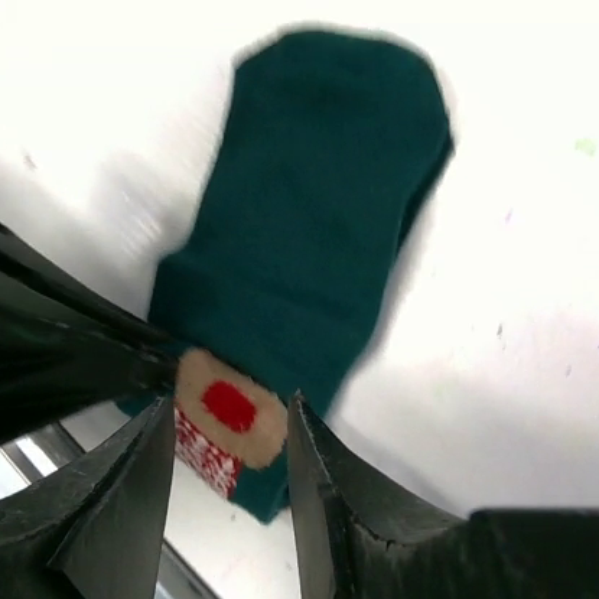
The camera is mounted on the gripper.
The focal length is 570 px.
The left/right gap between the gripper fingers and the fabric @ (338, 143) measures four centimetres to the right.
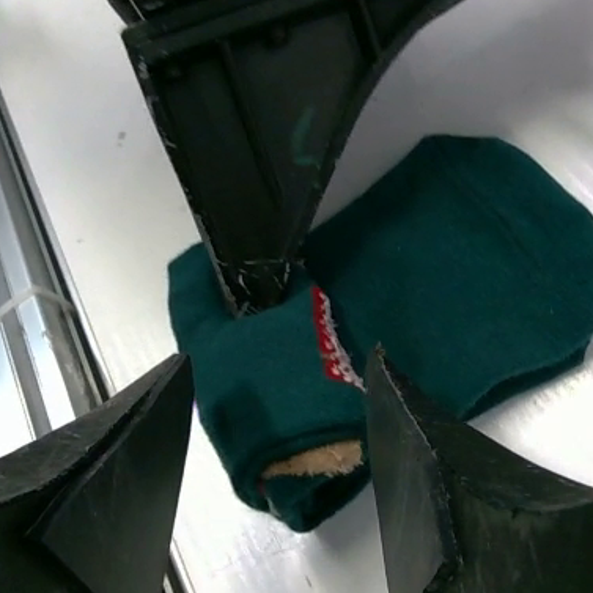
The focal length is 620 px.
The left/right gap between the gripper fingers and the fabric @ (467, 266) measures six centimetres to the right.
